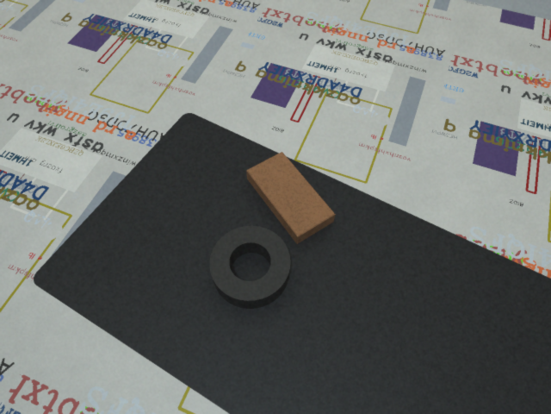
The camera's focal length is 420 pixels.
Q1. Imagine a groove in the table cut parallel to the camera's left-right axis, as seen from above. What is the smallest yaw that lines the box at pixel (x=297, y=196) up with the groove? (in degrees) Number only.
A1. 56

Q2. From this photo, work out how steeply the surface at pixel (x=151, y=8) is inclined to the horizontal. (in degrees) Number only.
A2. 0

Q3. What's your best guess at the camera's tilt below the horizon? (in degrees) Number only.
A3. 59

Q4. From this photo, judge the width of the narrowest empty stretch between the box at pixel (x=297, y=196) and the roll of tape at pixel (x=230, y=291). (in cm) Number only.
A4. 1.3

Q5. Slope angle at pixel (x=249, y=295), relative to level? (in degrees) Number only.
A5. 0

